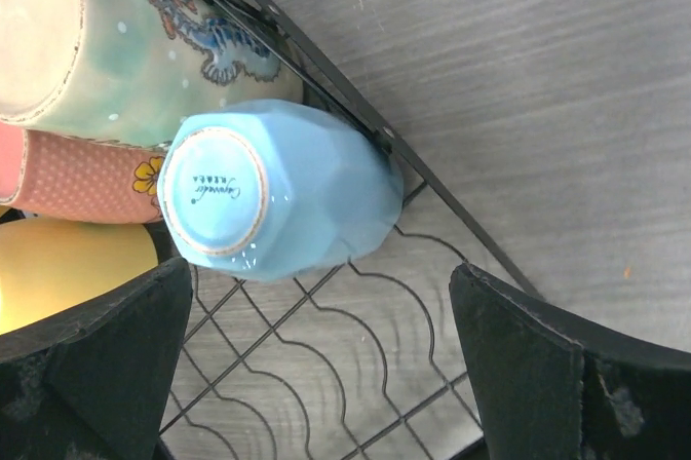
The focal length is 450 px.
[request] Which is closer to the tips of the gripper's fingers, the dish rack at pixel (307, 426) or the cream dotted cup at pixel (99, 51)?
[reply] the cream dotted cup
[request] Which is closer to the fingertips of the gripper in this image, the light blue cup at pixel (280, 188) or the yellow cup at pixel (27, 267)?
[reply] the light blue cup
